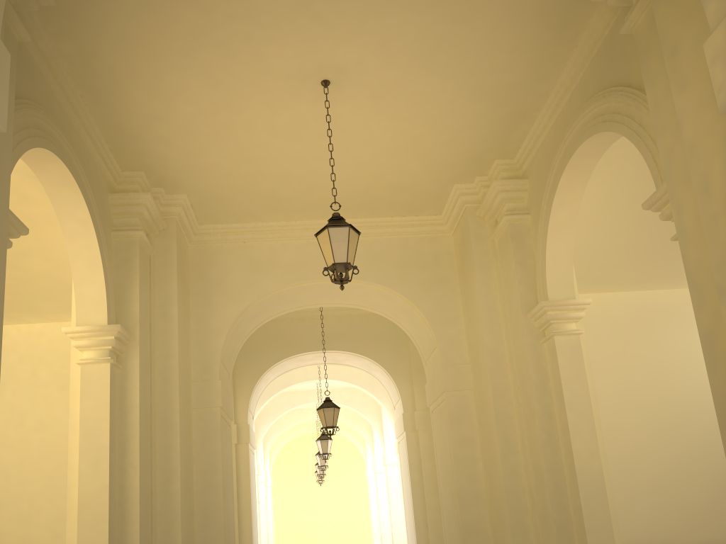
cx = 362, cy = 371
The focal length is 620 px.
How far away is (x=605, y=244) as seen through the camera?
12672 millimetres

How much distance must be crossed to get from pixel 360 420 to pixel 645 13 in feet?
75.3

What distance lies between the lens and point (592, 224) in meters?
11.7

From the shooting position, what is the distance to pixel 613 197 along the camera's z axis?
10.7 meters

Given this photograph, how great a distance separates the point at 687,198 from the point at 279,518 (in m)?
32.6

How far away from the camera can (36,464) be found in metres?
13.6

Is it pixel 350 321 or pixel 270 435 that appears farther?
pixel 270 435

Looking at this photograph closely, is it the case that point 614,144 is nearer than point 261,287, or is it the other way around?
point 614,144

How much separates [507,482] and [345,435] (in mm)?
22570

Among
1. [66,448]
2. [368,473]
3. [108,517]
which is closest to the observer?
[108,517]

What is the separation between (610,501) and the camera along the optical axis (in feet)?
26.4

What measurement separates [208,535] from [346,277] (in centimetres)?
488

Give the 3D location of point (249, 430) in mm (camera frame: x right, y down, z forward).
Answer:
(-2585, 1358, 14195)

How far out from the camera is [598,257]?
13.3 metres

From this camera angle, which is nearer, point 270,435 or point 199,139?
point 199,139

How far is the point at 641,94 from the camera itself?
578cm

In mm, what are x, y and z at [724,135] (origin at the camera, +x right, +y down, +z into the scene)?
(2266, -1474, 3886)

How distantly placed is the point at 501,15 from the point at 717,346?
409 cm

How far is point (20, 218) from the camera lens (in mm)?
9716

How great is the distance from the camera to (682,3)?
4.22 m

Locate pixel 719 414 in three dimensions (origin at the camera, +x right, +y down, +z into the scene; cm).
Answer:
(265, 33, 462)

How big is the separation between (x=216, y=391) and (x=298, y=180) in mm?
3458

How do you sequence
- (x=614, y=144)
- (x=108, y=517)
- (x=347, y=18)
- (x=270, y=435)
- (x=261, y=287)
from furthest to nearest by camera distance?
(x=270, y=435), (x=261, y=287), (x=614, y=144), (x=108, y=517), (x=347, y=18)
